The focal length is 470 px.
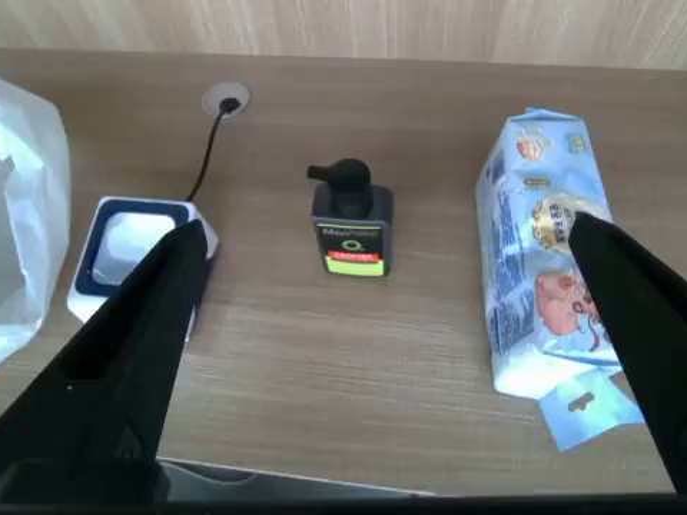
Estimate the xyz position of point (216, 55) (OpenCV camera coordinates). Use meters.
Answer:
(-0.165, -0.267, 0.609)

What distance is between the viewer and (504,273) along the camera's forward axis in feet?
1.134

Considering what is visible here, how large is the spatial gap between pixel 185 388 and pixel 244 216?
0.591 feet

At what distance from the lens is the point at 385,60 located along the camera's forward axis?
585 mm

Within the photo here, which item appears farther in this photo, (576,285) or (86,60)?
(86,60)

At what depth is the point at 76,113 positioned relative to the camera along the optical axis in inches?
22.60

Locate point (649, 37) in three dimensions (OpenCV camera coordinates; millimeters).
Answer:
(349, -251, 517)

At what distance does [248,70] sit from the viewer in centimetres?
59.4

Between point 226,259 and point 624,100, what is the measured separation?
19.28 inches

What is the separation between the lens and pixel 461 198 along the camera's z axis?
0.484 m

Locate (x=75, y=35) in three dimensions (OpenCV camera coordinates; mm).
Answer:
(-352, -293, 608)

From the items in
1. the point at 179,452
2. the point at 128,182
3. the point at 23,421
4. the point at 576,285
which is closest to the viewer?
the point at 23,421

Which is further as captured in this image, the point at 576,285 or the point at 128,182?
the point at 128,182

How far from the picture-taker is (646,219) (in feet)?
1.513

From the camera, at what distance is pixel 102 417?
6.8 centimetres

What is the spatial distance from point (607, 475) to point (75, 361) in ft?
1.321

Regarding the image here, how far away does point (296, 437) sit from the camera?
38.3 cm

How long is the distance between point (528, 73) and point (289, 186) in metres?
0.328

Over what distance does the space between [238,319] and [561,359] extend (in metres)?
0.275

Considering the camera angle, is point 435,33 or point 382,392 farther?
point 435,33

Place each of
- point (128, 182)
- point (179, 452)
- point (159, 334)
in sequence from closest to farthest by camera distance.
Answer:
point (159, 334) → point (179, 452) → point (128, 182)

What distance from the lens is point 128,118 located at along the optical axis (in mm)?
565

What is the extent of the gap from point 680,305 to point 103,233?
1.406 ft
